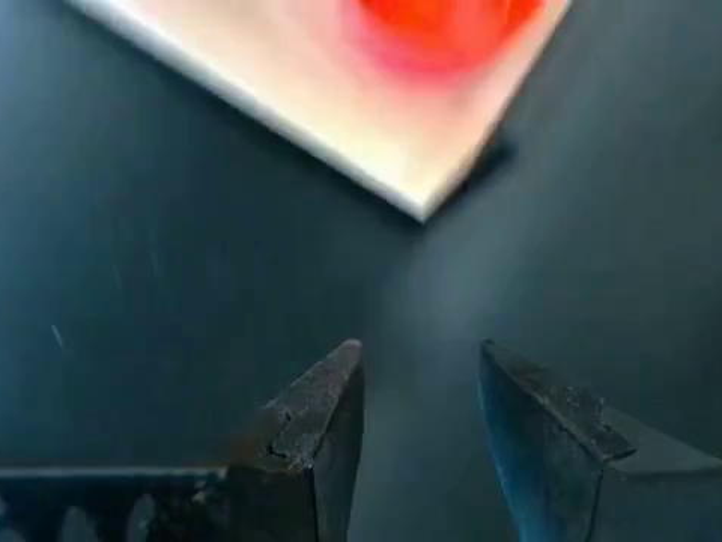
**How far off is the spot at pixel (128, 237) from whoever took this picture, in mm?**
291 mm

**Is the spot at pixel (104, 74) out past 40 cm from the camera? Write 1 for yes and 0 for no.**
0

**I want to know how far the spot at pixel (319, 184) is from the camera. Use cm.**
29.1 cm

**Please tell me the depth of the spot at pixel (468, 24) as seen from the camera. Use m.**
0.288 m

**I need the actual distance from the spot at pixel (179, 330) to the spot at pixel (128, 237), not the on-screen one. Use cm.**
6.3 cm

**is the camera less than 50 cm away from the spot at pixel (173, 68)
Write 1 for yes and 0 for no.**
1

